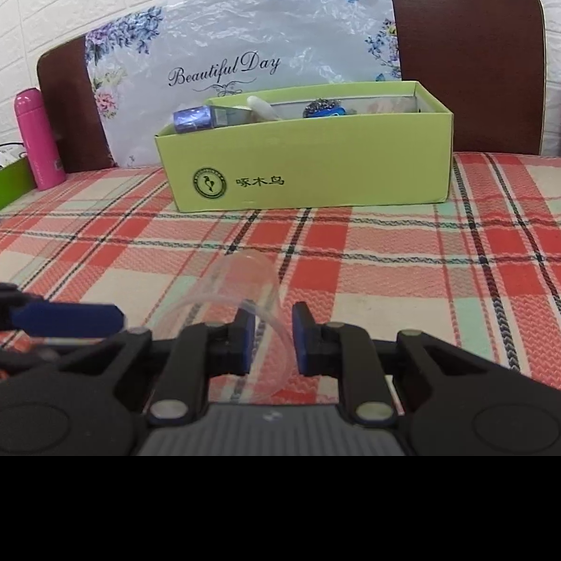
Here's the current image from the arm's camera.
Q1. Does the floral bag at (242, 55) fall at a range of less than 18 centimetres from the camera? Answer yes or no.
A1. No

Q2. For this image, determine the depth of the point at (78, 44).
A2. Around 47.0 centimetres

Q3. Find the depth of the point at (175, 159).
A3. Around 32.6 centimetres

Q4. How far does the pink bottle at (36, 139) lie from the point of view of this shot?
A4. Around 51.3 centimetres

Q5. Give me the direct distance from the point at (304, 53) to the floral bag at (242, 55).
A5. Around 8.5 centimetres

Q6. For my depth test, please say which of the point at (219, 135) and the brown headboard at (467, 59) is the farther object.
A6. The brown headboard at (467, 59)

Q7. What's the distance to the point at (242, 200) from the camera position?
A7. Around 34.1 centimetres

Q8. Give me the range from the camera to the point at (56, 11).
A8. Around 45.9 centimetres

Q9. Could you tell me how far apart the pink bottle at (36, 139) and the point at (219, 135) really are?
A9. Around 44.9 centimetres

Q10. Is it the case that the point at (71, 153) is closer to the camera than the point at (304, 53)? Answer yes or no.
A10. No

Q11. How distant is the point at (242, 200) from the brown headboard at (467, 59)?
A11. Around 33.0 centimetres

